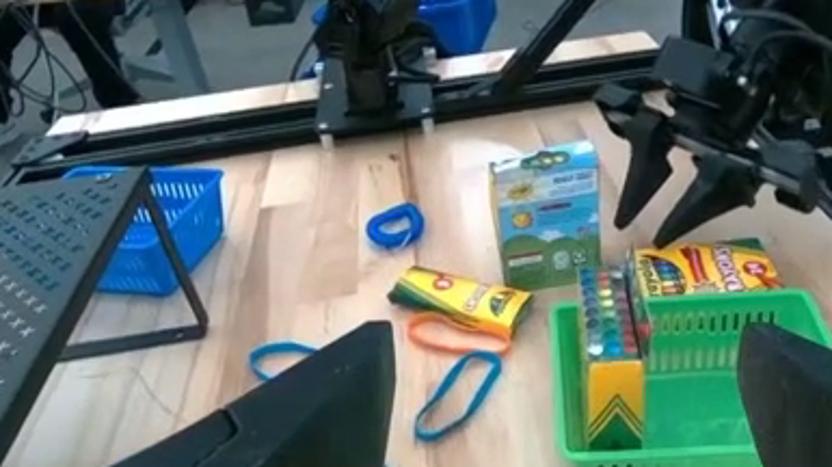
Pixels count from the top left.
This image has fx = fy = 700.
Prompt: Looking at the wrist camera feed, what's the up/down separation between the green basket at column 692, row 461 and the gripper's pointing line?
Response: 16.4 centimetres down.

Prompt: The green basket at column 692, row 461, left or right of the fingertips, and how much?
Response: 7.9 centimetres to the right.

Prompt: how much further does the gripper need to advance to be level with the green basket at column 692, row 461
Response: 18.7 centimetres.

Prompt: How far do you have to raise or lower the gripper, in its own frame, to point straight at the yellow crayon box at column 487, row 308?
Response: 15.5 centimetres down.

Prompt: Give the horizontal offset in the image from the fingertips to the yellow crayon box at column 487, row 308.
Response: 2.7 centimetres to the left.

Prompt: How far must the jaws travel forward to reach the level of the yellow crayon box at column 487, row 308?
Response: 34.0 centimetres.

